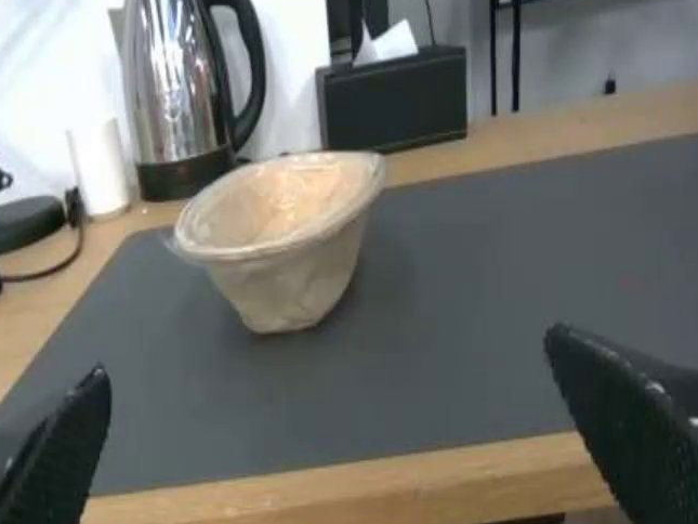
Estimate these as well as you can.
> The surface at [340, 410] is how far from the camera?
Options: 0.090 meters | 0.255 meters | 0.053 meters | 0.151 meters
0.255 meters
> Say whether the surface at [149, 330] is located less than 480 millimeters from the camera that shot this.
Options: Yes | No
Yes
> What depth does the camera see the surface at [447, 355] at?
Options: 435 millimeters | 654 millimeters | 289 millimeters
289 millimeters
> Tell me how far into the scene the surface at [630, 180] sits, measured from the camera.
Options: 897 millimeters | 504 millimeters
504 millimeters
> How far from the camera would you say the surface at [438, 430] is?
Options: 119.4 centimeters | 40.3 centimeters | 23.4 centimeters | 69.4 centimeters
23.4 centimeters
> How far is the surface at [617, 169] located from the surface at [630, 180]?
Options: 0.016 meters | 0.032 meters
0.032 meters
